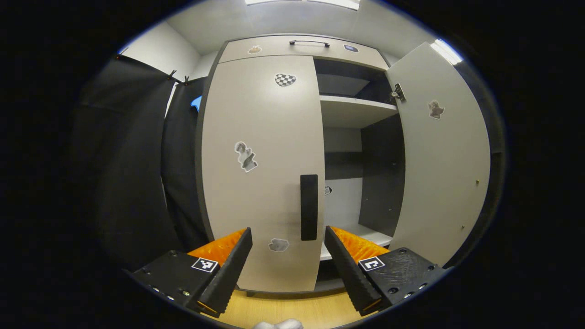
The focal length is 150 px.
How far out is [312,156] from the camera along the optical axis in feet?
0.866

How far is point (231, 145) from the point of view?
0.255 m

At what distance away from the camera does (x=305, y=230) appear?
24.8 cm

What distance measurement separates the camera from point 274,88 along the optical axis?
26.0 centimetres

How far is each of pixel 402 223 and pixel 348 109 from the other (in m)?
0.369

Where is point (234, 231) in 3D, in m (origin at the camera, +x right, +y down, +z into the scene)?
(-0.116, 0.151, 0.259)

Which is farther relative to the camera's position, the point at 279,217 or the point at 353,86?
the point at 353,86

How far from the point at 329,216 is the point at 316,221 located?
0.348m

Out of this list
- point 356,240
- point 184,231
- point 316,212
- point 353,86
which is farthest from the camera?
point 184,231

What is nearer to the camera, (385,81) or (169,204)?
(385,81)

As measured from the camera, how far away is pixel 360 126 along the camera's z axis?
1.650 feet

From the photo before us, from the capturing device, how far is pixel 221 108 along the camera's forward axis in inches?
9.95

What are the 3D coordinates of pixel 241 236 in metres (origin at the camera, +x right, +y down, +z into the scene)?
(-0.047, 0.076, 0.120)

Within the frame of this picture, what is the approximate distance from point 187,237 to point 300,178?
918 millimetres

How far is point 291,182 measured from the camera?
26.3 centimetres

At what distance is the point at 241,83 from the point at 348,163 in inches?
18.79

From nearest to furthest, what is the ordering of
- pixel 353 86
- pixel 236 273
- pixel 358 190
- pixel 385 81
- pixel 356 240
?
pixel 236 273
pixel 356 240
pixel 385 81
pixel 353 86
pixel 358 190

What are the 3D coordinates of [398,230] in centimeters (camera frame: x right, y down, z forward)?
(29.3, 19.3, 28.2)

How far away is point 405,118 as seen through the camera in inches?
10.12

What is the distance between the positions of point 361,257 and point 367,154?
19.74 inches

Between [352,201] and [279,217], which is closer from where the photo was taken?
[279,217]

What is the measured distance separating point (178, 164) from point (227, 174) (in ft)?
2.106

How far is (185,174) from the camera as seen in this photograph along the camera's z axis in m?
0.654
